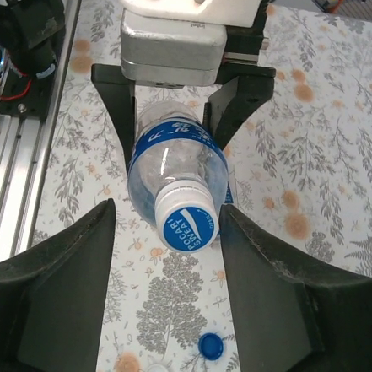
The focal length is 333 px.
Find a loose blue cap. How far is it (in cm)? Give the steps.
Pixel: (210, 344)
Opposite edges: (197, 346), (224, 346)
Span in the image = 224 - 197 = 27 px
Physical span ≈ 3.3 cm
Distance from the camera = focal length * physical span / span in the image = 333 * 3.3 / 27 = 40.7 cm
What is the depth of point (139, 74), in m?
0.142
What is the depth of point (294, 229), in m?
0.503
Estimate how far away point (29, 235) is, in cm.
43.6
